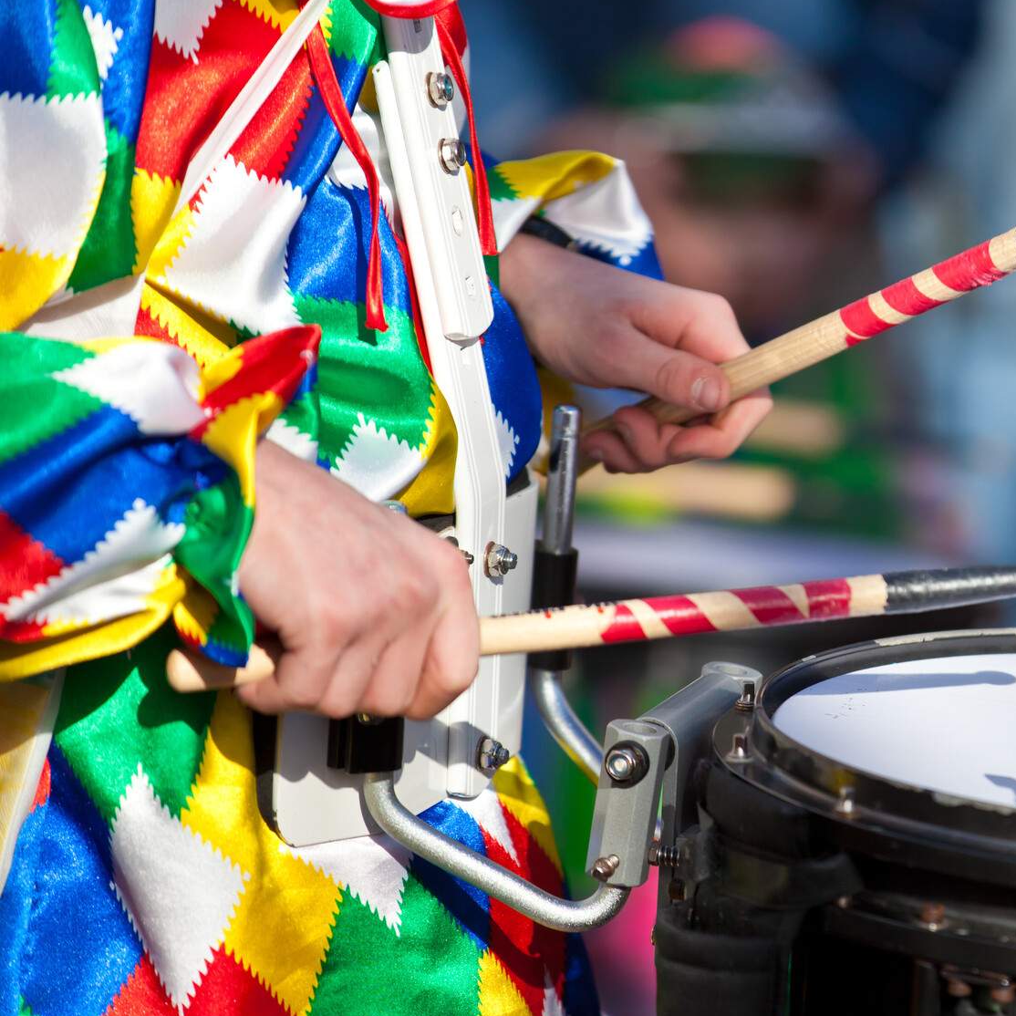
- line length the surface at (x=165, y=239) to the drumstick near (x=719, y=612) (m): 0.3
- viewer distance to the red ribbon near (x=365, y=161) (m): 1.3
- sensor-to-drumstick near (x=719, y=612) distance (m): 1.2
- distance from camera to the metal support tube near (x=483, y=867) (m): 1.2
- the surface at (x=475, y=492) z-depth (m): 1.3
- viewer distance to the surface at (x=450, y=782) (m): 1.3
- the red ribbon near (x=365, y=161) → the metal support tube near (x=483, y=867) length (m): 0.3
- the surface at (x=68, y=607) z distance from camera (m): 1.1
